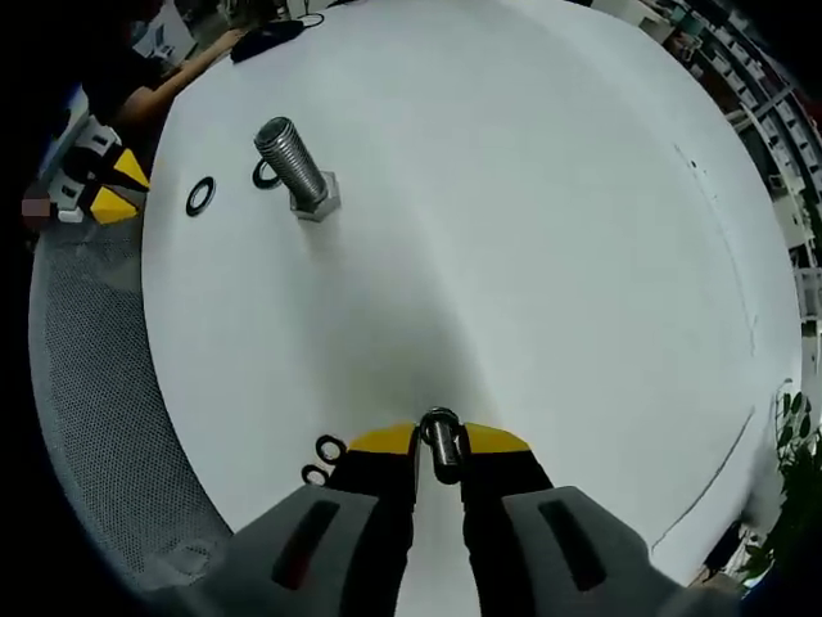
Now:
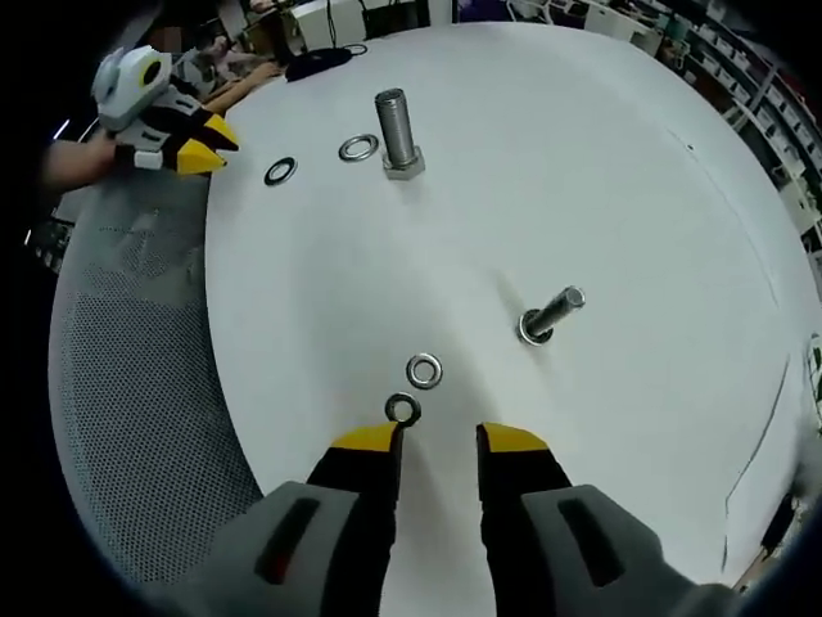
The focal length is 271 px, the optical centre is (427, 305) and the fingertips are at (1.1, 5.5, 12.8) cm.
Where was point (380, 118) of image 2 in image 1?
[270, 159]
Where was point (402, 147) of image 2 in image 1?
[306, 185]
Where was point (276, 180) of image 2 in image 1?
[197, 208]
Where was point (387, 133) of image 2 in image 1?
[282, 173]
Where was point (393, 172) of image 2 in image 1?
[300, 213]
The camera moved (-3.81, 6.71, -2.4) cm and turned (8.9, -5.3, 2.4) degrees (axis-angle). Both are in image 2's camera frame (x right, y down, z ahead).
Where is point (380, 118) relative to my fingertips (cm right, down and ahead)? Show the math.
Same point in image 1: (270, 159)
Lens distortion: too large to triangulate
Depth ≈ 13.9 cm
Right of the camera ≈ -2.9 cm
Down from the camera ≈ -11.7 cm
From the fingertips = (right, down, depth) - fingertips = (-2.9, -11.7, 13.9) - (1.1, 5.5, 12.8) = (-4.0, -17.2, 1.1) cm
Between the fingers? no
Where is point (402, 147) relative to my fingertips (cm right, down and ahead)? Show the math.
Same point in image 1: (306, 185)
Lens distortion: too large to triangulate
Depth ≈ 16.1 cm
Right of the camera ≈ -1.7 cm
Down from the camera ≈ -10.7 cm
From the fingertips = (right, down, depth) - fingertips = (-1.7, -10.7, 16.1) - (1.1, 5.5, 12.8) = (-2.8, -16.2, 3.3) cm
Between the fingers? no
